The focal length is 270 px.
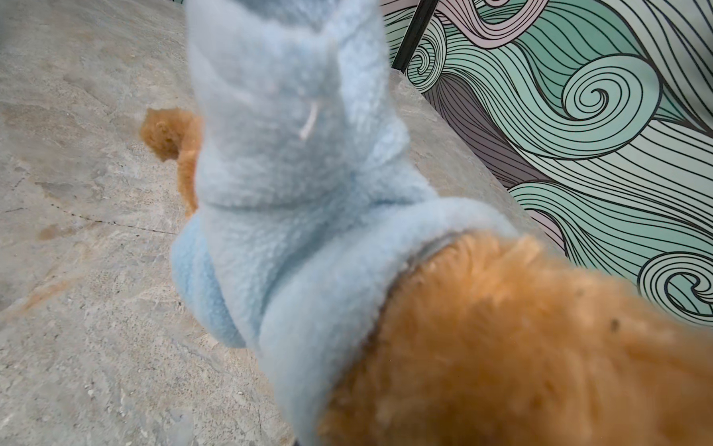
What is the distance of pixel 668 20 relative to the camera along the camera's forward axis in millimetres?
378

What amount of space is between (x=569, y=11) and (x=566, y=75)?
10.2 cm

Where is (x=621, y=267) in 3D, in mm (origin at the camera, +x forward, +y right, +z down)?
(433, 436, 69)

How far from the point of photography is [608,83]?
43.4 centimetres

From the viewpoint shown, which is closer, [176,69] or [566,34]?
[176,69]

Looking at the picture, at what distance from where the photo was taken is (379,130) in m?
0.055

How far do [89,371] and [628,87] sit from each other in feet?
2.262

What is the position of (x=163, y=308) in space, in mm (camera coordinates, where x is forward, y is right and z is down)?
(178, -126, 52)

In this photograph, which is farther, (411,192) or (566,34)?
(566,34)

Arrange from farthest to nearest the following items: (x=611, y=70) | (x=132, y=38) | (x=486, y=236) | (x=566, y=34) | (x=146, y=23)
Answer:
(x=566, y=34) > (x=611, y=70) > (x=146, y=23) > (x=132, y=38) > (x=486, y=236)

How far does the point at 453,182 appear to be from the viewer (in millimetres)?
454

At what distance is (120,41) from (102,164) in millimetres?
203

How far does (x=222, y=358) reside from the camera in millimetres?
174

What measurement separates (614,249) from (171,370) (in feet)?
1.996

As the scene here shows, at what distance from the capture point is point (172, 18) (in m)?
0.409

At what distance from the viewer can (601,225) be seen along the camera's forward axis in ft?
1.482

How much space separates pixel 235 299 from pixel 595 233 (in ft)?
1.949

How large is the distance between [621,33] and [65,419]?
0.730 m

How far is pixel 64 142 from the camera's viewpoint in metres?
0.221

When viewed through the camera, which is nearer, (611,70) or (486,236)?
(486,236)

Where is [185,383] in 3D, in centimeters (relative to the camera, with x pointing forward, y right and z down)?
(15.9, -10.0, 8.8)

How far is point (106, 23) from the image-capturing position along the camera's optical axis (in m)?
0.337

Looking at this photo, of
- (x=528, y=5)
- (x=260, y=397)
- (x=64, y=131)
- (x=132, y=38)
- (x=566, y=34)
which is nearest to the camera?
(x=260, y=397)
